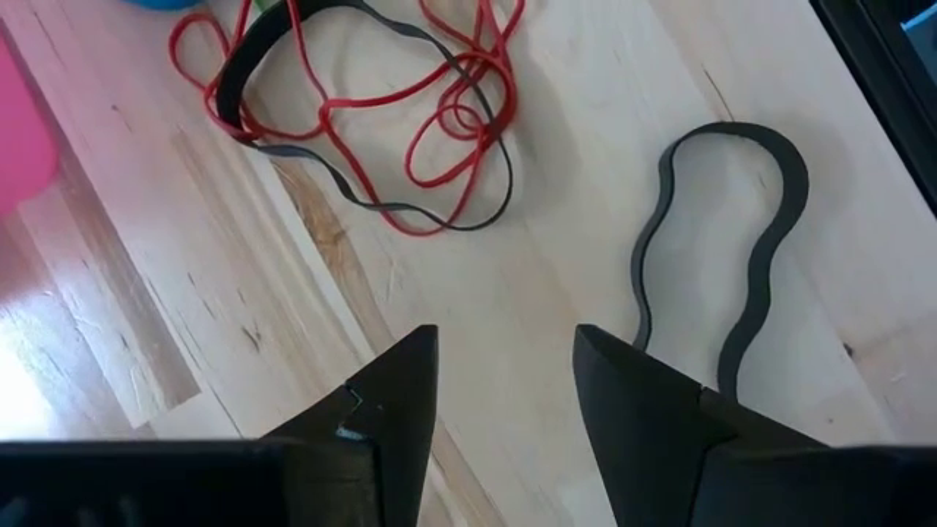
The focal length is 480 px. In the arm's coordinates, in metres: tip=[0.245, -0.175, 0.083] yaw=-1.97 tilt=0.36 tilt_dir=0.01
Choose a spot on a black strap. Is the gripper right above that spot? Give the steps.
Black strap: pixel (772, 141)
Where the gripper would land: (530, 308)
Offset right in the picture ≈ 0.096 m
Offset up in the picture ≈ 0.069 m
Picture right, in the arm's axes = (cos(yaw), sin(yaw)) = (cos(-1.97), sin(-1.97)) = (-0.389, -0.921)
Picture up, in the arm's axes = (-sin(yaw), cos(yaw)) = (0.921, -0.389)
Move = offset right * picture right + offset up * picture up = 0.096 * (-0.389, -0.921) + 0.069 * (0.921, -0.389) = (0.026, -0.115) m
Target = tip + move = (0.245, -0.175) + (0.026, -0.115) = (0.271, -0.290) m
Distance to move = sqrt(0.026^2 + (-0.115)^2) = 0.118 m
Lined up (within 0.02 m)? 0.118 >= 0.02, so no
